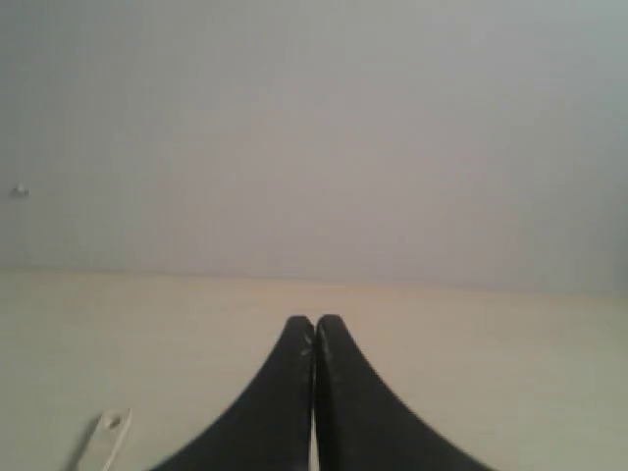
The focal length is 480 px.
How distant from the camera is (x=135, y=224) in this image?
705mm

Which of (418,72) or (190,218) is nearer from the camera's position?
(418,72)

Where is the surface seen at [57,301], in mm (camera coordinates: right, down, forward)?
(-332, 111, 636)

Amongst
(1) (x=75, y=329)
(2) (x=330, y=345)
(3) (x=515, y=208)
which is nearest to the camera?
(2) (x=330, y=345)

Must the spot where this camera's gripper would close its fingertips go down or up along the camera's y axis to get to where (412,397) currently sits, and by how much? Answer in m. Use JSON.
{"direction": "down", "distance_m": 0.145}

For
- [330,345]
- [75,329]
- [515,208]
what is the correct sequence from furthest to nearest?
1. [515,208]
2. [75,329]
3. [330,345]

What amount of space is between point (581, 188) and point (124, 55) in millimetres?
625

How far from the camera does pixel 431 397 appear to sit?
47.5 cm

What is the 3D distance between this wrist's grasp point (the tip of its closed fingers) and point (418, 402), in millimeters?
391

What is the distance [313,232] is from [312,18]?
284mm

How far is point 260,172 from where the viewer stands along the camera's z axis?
66.7cm

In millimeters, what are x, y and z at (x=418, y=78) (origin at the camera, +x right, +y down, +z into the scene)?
(135, -176, 618)

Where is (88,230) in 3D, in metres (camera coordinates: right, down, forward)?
(-0.327, 0.020, 0.712)

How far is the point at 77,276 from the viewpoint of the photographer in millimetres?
714

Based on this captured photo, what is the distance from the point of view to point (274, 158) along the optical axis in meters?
0.659

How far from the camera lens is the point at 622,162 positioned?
640 millimetres

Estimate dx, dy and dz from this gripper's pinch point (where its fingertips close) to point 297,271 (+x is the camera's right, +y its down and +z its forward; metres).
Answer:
(-0.021, 0.050, 0.600)

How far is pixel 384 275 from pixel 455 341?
0.165 m

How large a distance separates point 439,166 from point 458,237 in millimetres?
110

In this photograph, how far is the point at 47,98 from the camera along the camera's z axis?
646 millimetres

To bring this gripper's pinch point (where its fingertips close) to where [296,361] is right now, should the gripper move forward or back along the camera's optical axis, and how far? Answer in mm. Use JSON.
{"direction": "back", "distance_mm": 28}

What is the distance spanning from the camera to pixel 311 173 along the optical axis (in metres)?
0.664

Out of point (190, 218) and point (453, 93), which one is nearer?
point (453, 93)

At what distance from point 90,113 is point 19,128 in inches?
4.11

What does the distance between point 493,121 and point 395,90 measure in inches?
5.21

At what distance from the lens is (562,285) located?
707mm

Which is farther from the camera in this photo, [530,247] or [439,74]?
[530,247]
